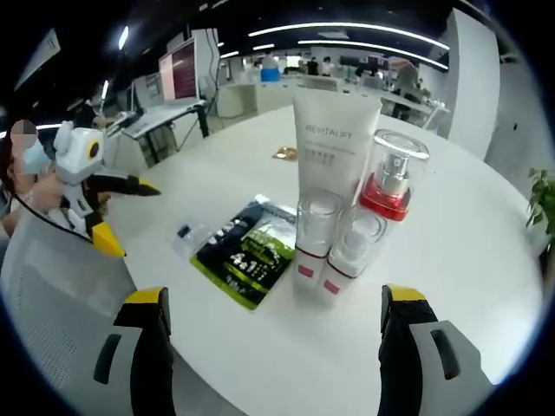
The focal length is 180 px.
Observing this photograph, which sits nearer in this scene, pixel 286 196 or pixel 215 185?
pixel 286 196

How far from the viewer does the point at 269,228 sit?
0.263 m

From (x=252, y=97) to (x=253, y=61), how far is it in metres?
2.297

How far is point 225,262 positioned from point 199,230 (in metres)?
0.079

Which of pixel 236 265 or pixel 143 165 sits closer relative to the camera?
pixel 236 265

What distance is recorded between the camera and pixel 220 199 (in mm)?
325

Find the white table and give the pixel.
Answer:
(451, 286)

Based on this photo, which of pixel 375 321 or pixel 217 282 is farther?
pixel 217 282

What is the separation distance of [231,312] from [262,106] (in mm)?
3113

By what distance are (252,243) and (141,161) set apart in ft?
6.040

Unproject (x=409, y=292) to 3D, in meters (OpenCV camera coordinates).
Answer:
(0.077, 0.048, 0.077)

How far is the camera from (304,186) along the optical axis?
14.5cm

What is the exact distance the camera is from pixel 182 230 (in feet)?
0.897

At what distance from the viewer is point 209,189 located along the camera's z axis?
35.2 centimetres

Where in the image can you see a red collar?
(384, 204)

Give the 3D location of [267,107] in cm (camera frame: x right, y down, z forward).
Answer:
(-11.9, -163.7, 265.6)

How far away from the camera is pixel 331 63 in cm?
390.6

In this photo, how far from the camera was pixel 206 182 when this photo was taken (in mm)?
374

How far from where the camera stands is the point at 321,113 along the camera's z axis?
106 mm

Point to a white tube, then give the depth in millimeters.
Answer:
(330, 143), 114 millimeters
